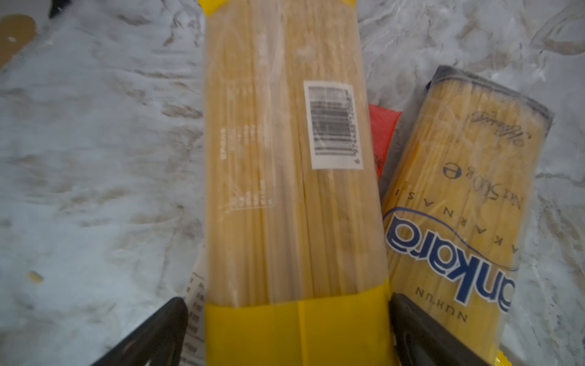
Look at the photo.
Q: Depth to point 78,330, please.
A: 4.5 in
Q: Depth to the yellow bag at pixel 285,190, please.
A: 3.2 in
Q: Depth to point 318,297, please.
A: 3.0 in
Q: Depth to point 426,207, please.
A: 4.3 in
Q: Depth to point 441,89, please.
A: 5.1 in
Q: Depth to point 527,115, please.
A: 4.7 in
